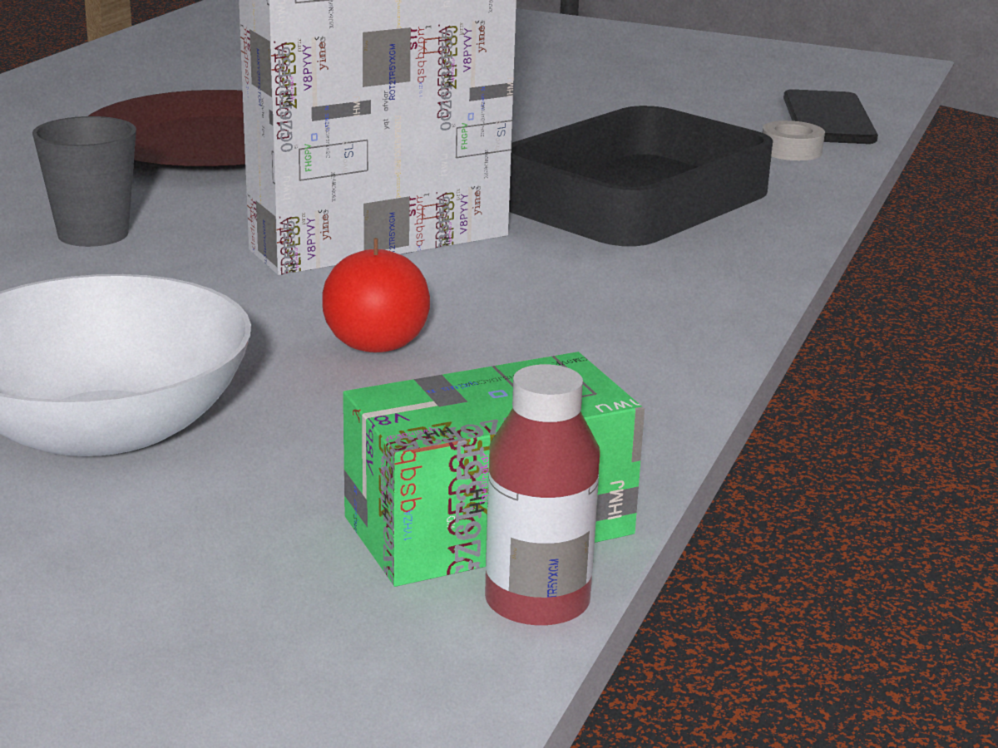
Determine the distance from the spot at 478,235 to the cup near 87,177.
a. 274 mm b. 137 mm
a
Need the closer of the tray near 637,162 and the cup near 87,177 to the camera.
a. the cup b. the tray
a
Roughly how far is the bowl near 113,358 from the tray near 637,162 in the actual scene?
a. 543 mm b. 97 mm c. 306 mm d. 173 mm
a
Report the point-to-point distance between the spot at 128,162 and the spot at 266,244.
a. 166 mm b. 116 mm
b
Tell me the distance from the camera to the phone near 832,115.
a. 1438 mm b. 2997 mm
a
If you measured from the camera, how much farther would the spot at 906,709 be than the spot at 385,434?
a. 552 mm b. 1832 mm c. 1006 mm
c
